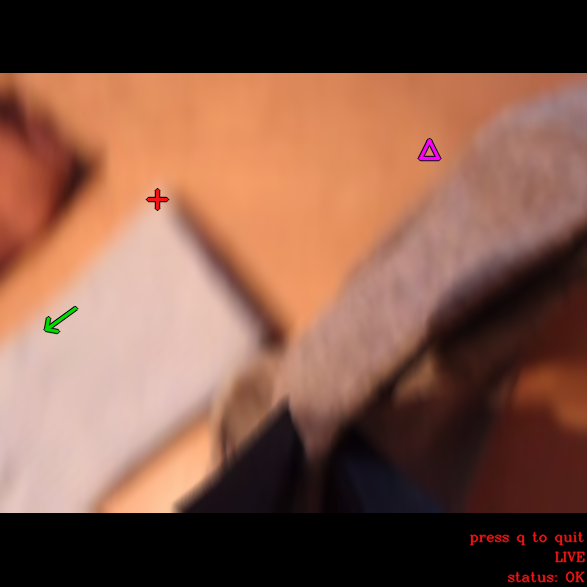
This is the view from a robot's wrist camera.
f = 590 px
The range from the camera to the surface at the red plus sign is twenty-two centimetres.
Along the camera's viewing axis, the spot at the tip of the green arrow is twenty-one centimetres out.
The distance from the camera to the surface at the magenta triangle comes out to twenty-one centimetres.
